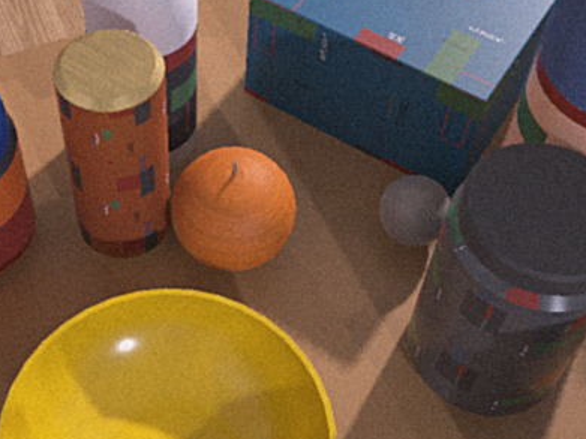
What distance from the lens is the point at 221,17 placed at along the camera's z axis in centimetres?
67.2

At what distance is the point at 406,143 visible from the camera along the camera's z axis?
1.920ft

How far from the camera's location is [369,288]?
22.03 inches

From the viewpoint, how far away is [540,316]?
0.433 meters

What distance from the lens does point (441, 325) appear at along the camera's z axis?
480 millimetres

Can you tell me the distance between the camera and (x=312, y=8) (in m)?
0.559

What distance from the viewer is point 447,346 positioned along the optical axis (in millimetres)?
485

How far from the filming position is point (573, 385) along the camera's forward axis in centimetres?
53.6

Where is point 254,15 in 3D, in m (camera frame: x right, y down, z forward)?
(-0.023, -0.119, 0.577)

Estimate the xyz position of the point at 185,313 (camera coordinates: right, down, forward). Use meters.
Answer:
(-0.055, 0.048, 0.507)

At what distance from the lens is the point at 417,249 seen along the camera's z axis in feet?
1.893
